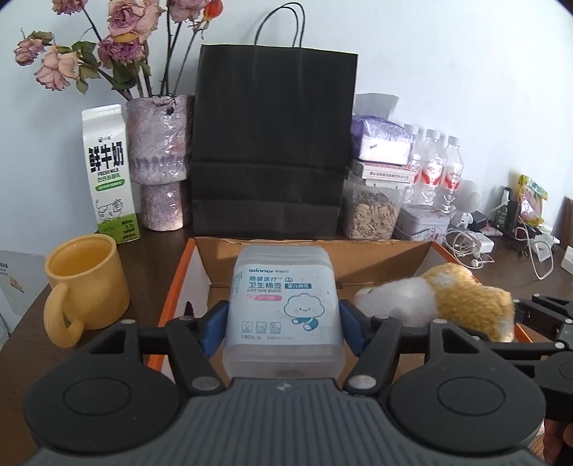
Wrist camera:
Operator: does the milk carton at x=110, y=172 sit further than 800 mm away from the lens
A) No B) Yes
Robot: A)
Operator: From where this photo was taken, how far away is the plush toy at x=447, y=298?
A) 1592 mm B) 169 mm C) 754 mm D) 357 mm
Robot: B)
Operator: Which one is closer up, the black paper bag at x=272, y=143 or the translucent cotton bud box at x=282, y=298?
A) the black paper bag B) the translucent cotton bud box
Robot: B)
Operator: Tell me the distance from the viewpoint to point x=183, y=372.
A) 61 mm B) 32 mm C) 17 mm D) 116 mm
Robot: A)
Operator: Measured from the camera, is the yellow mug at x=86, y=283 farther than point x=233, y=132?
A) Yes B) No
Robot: B)
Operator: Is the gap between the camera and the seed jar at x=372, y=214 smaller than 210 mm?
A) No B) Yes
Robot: A)
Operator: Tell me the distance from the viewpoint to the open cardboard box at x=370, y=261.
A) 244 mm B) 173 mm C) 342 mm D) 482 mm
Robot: C)
